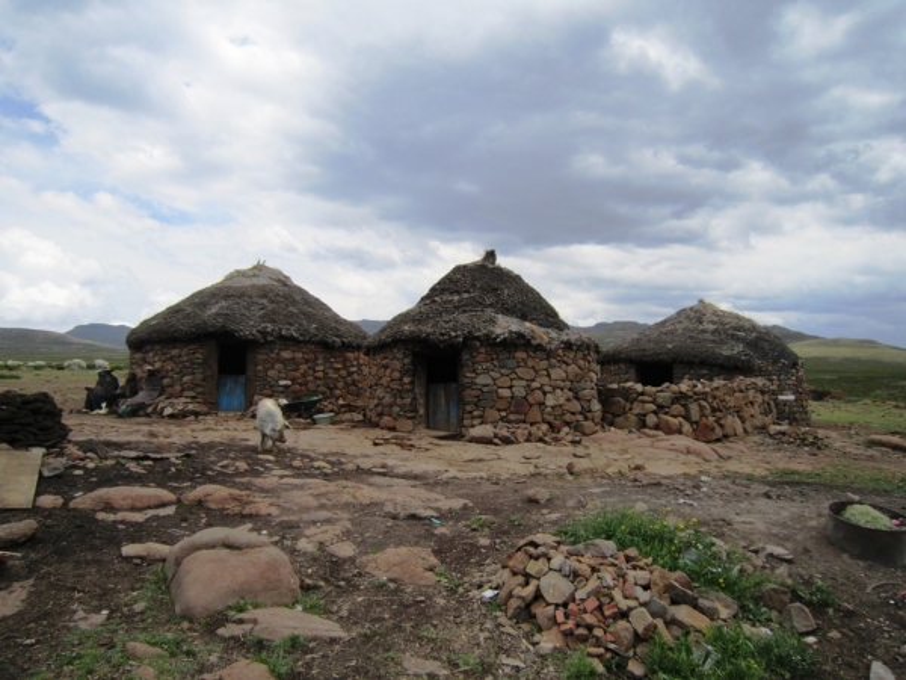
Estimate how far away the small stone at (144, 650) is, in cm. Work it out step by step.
Endpoints: (124, 649), (168, 654)
Actual size ≈ 26.2 cm
Size in pixels = sqrt((168 - 124)^2 + (654 - 649)^2) = 44 px
Focal length ≈ 590 px
Distance from the camera = focal length * actual size / size in pixels = 590 * 26.2 / 44 = 351.3 cm
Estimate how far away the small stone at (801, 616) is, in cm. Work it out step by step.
Endpoints: (785, 607), (816, 630)
Actual size ≈ 27.6 cm
Size in pixels = sqrt((816 - 785)^2 + (630 - 607)^2) = 39 px
Distance from the camera = focal length * actual size / size in pixels = 590 * 27.6 / 39 = 417.5 cm
